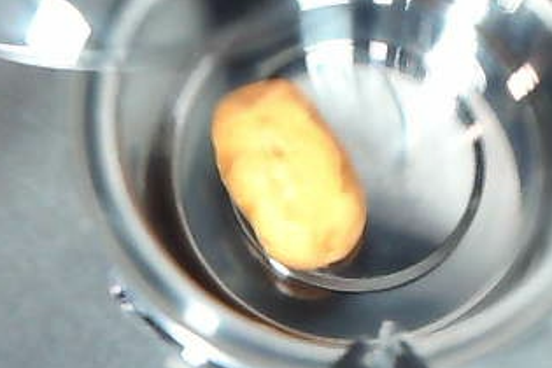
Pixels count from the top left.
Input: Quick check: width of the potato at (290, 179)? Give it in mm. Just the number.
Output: 54
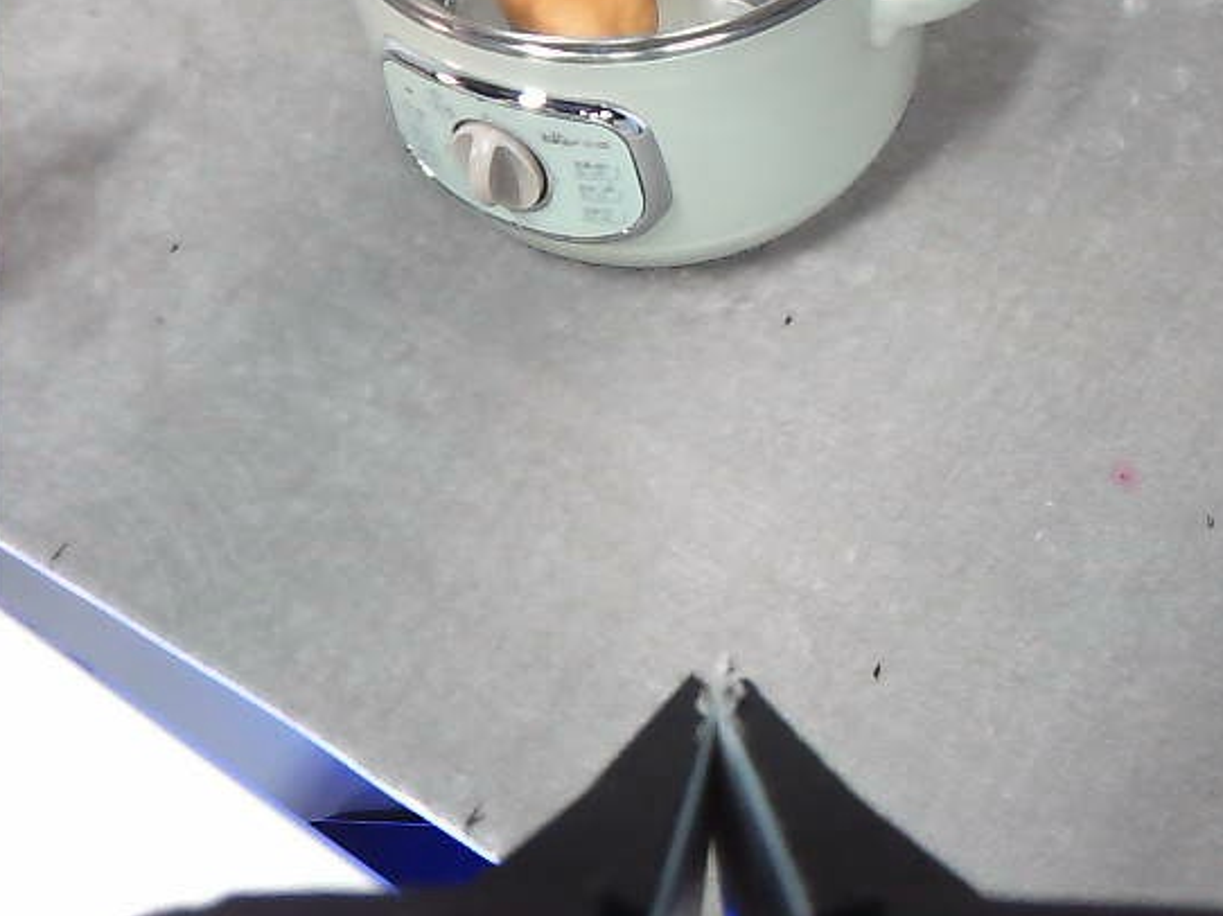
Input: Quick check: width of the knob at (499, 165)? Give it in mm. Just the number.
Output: 27
